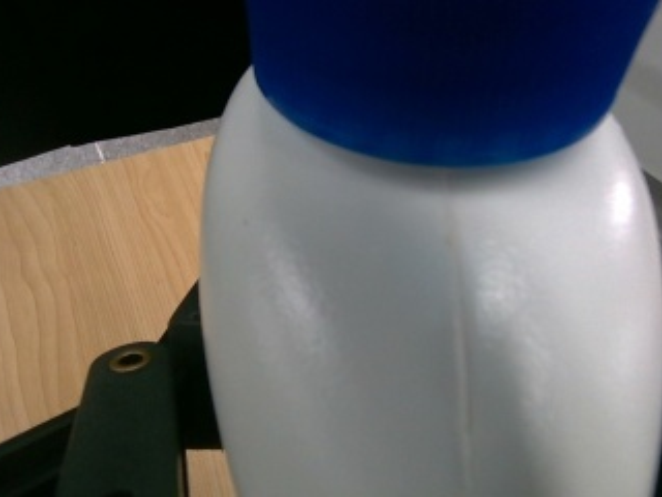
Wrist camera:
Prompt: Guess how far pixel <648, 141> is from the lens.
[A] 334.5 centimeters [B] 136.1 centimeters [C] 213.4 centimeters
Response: B

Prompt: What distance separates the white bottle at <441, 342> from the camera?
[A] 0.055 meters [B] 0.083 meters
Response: A

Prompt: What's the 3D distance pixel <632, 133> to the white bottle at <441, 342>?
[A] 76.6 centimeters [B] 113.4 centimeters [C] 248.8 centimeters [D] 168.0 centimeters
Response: D

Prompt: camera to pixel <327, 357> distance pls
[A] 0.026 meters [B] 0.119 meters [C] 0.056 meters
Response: C

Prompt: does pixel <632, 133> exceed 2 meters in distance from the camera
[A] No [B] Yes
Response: A

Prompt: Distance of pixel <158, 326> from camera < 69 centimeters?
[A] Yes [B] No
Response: A

